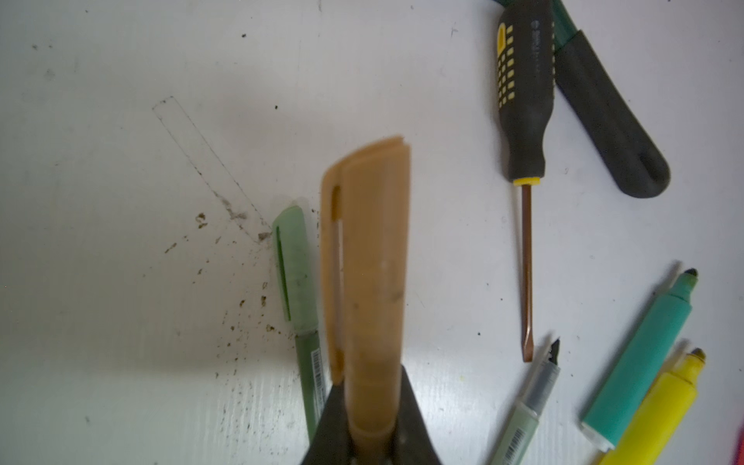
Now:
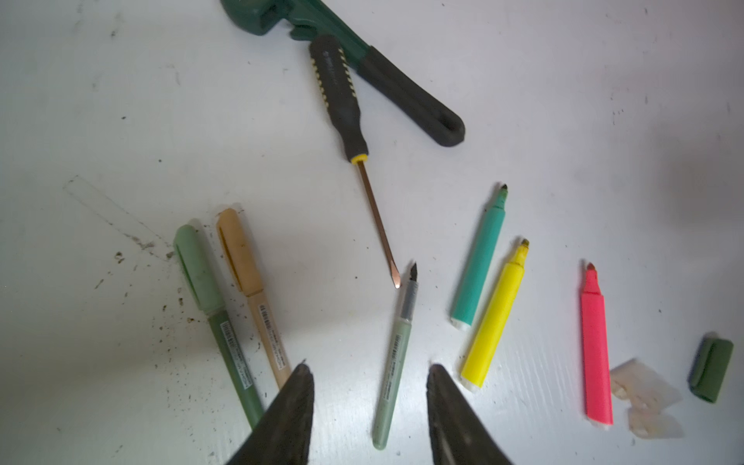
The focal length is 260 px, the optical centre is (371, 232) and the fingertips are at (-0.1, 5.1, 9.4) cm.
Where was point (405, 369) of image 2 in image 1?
out of view
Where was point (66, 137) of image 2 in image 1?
[170, 43]
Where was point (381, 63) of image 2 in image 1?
[587, 58]
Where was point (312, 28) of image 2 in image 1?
out of view
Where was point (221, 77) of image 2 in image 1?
[374, 17]
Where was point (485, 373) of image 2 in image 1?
out of view
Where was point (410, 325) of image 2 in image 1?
[536, 421]
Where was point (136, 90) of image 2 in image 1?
[266, 4]
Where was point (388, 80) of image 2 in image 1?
[589, 84]
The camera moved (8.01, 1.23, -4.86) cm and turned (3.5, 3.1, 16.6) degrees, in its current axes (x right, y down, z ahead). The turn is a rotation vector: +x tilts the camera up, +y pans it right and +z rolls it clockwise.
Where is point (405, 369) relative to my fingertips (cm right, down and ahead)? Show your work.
Same point in image 1: out of view, so can't triangulate
Depth by eye ≈ 19.5 cm
Right of the camera ≈ 2.5 cm
Down from the camera ≈ 9.7 cm
Offset = (right, down, depth) - fingertips = (2.5, 9.7, 19.5) - (-0.1, 5.1, 9.4) = (2.6, 4.6, 10.1) cm
Is that point where the fingertips would close? no
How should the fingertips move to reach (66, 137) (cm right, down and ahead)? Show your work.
Same point in image 1: (170, 43)
Lens distortion: small
Corrected for the turn = (170, 43) rotated by (-3.5, -3.1, -16.6) degrees = (109, 124)
Disparity in x = 109 - 66 = 43 px
Pixels from centre = 109 - 371 = -262 px
Depth = (focal length · move right - pixels from centre · move ahead) / disparity = (260 · 8.01 - (-262) · (-4.86)) / 43 = (2082.6 - 1273.32) / 43 = 809.28 / 43 = 18.8 cm
Right of the camera ≈ -22.1 cm
Down from the camera ≈ -6.4 cm
Offset = (right, down, depth) - fingertips = (-22.1, -6.4, 18.8) - (-0.1, 5.1, 9.4) = (-22.0, -11.5, 9.4) cm
Is that point where the fingertips would close? no
